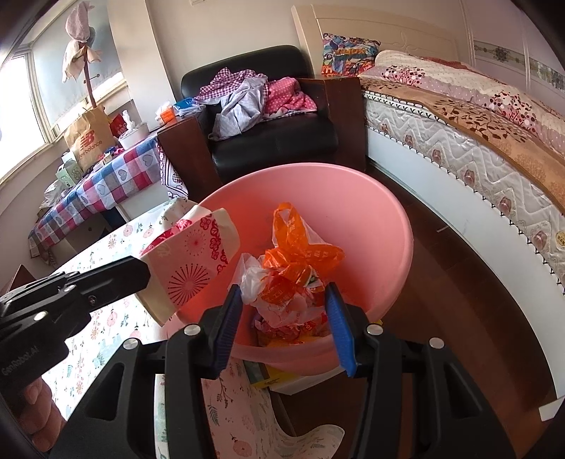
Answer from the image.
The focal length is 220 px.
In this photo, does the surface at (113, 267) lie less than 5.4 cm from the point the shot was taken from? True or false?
False.

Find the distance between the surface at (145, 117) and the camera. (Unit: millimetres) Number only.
1096

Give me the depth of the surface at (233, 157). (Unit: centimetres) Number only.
85.3

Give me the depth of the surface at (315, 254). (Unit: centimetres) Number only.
11.8

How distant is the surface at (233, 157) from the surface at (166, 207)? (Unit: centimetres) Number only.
60.7

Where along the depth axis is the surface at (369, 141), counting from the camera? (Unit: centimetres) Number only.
97.1

